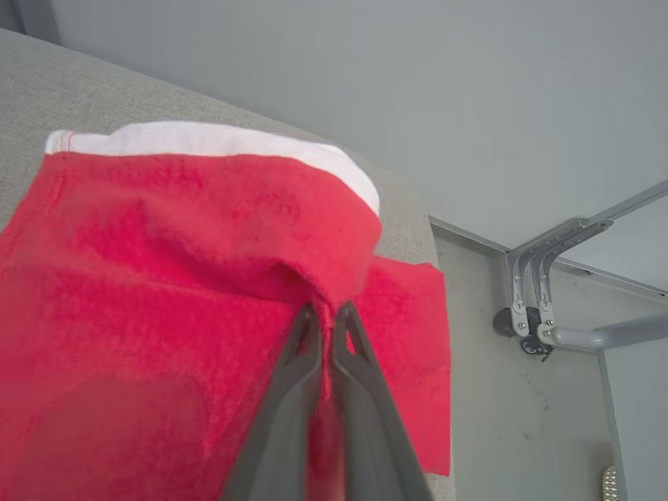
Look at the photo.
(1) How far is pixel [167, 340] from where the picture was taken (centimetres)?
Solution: Depth: 13.0 centimetres.
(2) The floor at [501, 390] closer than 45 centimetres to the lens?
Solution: Nope
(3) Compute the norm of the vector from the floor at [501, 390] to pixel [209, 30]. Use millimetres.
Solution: I get 839 millimetres.
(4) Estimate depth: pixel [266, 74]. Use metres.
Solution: Maybe 0.537 metres.
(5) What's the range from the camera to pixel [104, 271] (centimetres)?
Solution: Looks like 13.2 centimetres.
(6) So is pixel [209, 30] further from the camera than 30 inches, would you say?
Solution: Nope
